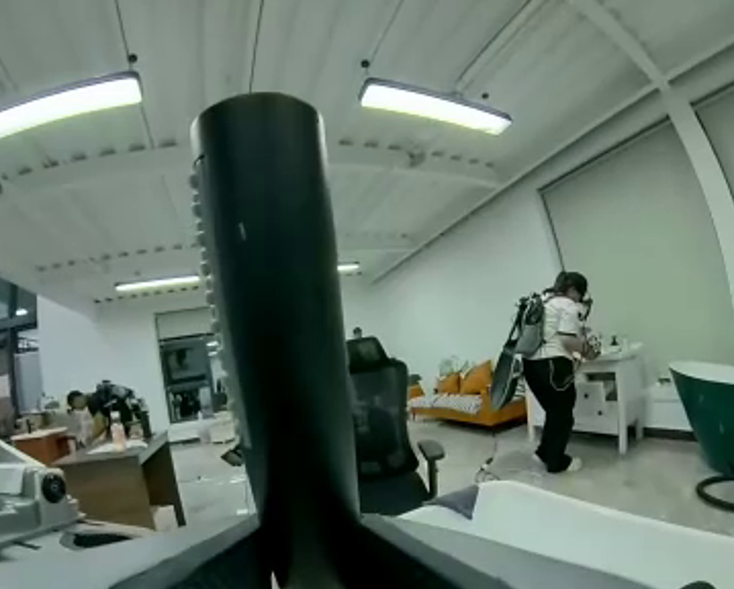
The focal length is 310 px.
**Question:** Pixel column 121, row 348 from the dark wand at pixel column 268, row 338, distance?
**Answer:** About 5.73 m, straight-line.

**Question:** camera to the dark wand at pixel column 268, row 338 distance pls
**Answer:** Roughly 0.06 m.

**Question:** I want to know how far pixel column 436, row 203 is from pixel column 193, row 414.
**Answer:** 4.88 m or so.

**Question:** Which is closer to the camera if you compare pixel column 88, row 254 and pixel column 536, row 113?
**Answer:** Going with pixel column 536, row 113.

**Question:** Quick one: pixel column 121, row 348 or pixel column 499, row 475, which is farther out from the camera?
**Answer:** Probably pixel column 121, row 348.

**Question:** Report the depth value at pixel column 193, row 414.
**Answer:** Estimated at 4.27 m.

